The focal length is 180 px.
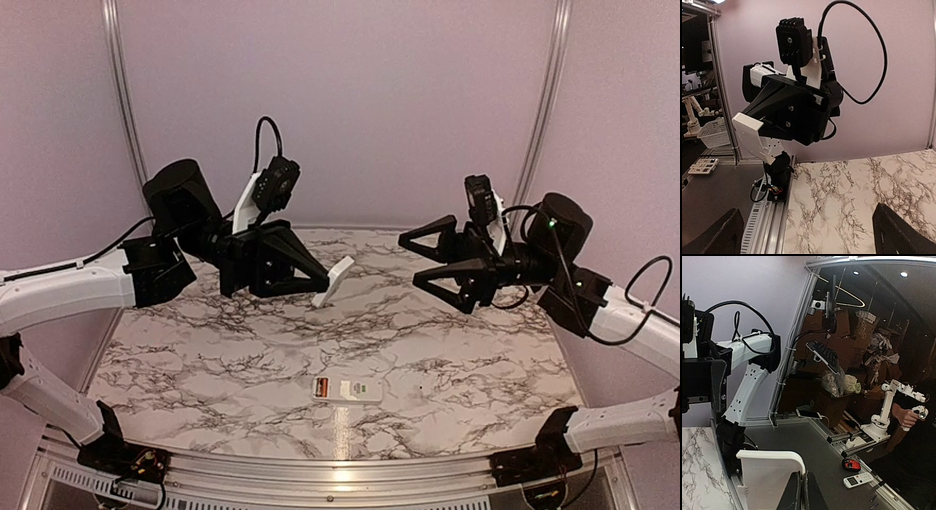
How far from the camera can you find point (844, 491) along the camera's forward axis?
55.1cm

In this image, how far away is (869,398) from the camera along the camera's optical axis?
2.976 metres

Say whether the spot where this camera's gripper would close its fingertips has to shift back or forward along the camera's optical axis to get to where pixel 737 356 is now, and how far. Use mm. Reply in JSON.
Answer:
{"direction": "forward", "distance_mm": 268}

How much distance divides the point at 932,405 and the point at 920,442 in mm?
198

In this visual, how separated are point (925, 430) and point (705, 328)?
0.994m

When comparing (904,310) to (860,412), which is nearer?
(860,412)

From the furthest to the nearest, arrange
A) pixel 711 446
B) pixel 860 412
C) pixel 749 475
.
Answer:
pixel 860 412 > pixel 711 446 > pixel 749 475

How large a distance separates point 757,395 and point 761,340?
1.226 ft

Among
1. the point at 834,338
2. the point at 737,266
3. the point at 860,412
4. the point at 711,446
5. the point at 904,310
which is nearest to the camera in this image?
the point at 737,266

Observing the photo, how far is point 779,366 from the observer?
769 mm

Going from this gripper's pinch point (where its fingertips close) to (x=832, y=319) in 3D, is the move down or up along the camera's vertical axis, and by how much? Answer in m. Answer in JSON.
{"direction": "up", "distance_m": 0.284}

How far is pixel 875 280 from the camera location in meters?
2.896

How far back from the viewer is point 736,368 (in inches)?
25.70

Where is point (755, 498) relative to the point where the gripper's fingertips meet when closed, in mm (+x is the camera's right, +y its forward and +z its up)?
(-28, -3, -14)

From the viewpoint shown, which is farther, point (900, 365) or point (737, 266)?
point (900, 365)

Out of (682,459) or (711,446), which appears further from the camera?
(711,446)

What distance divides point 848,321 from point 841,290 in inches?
23.57

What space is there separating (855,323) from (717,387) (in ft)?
9.589

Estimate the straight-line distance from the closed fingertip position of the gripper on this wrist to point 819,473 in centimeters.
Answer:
58.8

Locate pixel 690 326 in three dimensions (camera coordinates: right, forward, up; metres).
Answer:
(-0.130, 0.160, 0.064)

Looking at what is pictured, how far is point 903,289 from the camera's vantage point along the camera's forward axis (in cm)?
298.5

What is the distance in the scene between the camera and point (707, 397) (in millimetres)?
212

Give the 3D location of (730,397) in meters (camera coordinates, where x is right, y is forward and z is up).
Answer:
(-0.323, 0.681, -0.061)

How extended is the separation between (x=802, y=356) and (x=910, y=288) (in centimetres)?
331.7

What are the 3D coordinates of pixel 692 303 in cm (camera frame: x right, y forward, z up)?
(-12.1, 14.7, 8.5)

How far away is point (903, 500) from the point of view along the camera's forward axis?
21.62 inches

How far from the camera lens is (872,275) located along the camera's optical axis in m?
2.833
